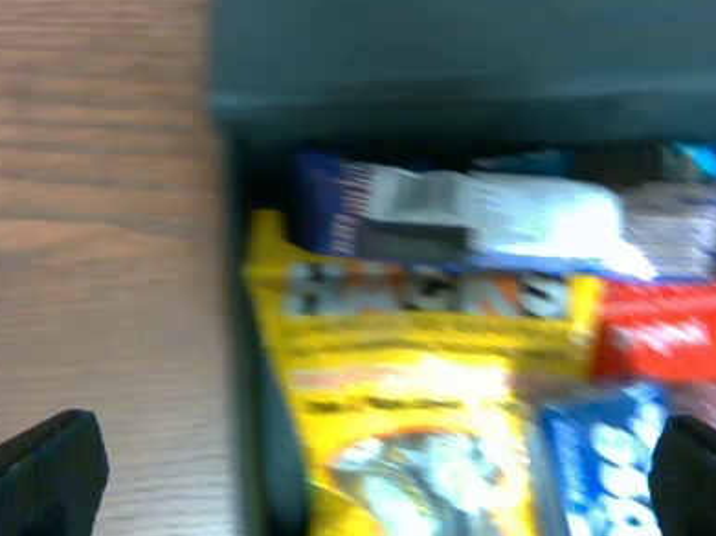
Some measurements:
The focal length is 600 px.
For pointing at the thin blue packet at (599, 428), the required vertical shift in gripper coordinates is down.
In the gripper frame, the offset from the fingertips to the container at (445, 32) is 0.022 m right, 0.049 m up and 0.114 m forward.
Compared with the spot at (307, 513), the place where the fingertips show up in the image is higher.
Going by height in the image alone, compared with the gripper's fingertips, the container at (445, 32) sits higher.
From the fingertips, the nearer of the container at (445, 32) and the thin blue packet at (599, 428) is the thin blue packet.
